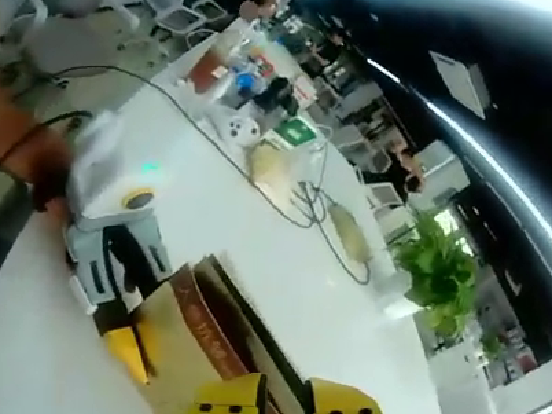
**What distance separates the spot at column 157, row 35 from the camera? Tell me briefly.**
2.32 metres from the camera.

**How far away from the viewer does the spot at column 216, row 10 sit? Tell me briefly.**
2.82 metres from the camera.

**What's the depth of the spot at column 468, row 114 in this frame? Tell me briefly.**
3.64 metres, roughly.

